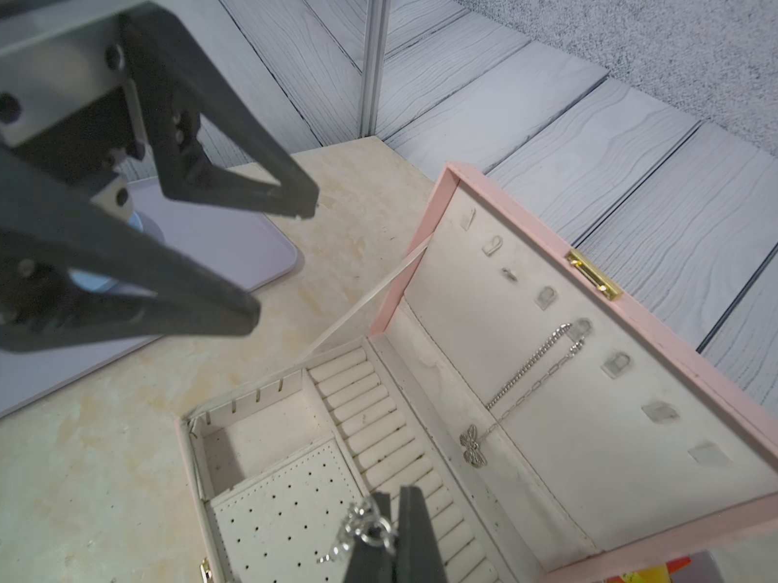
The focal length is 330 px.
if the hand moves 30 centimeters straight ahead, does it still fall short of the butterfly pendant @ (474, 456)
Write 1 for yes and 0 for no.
0
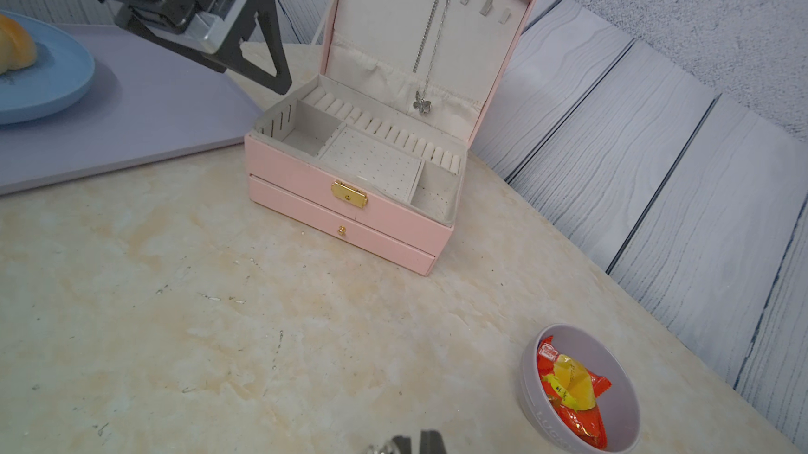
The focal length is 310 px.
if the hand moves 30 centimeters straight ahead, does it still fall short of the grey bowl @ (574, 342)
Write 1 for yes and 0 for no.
0
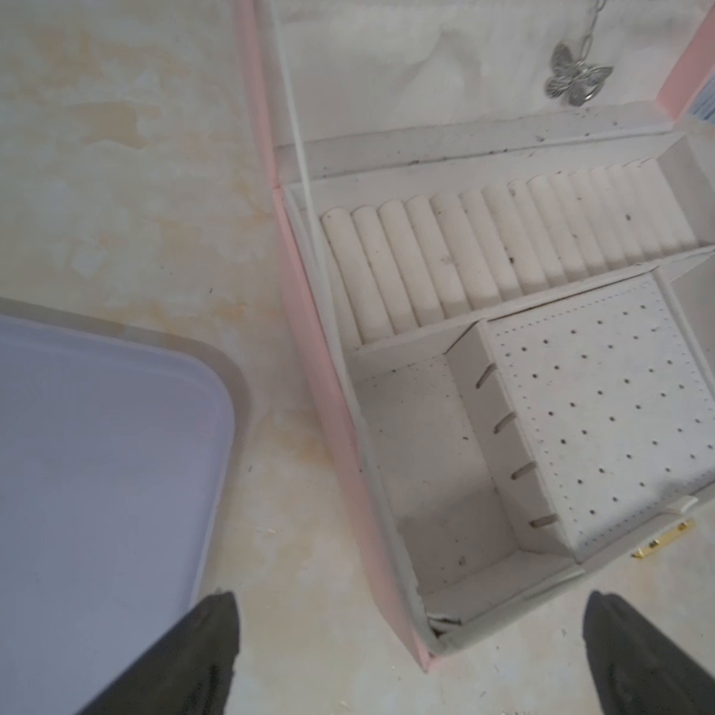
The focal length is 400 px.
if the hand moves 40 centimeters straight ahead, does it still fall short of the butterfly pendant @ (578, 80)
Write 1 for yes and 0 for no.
0
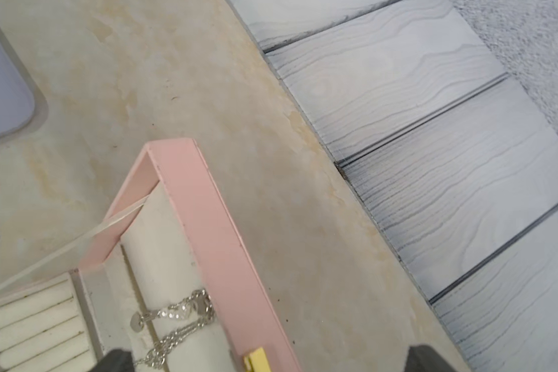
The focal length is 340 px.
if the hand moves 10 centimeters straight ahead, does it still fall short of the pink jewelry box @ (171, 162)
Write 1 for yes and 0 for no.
0
